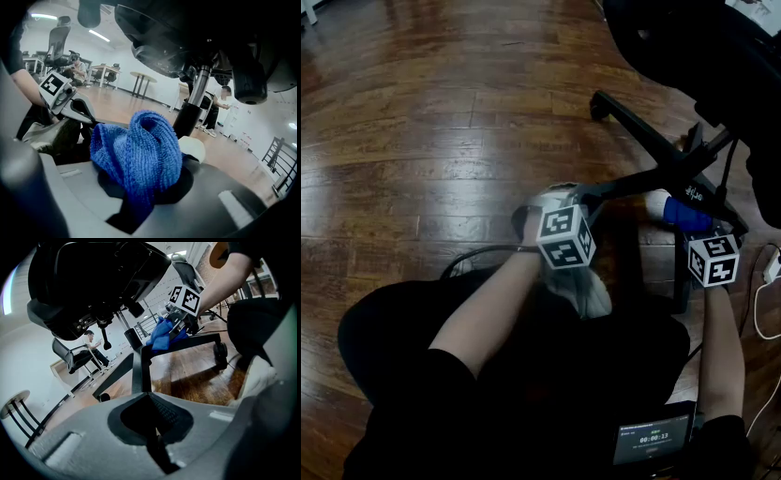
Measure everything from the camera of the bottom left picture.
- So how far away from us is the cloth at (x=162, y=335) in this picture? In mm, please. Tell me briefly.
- Maybe 205 mm.
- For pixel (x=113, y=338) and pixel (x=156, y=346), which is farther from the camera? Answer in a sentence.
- Pixel (x=113, y=338) is farther.
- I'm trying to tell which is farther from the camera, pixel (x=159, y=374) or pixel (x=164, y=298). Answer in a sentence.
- I think pixel (x=164, y=298).
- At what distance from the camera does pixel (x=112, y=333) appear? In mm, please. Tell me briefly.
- Close to 3214 mm.
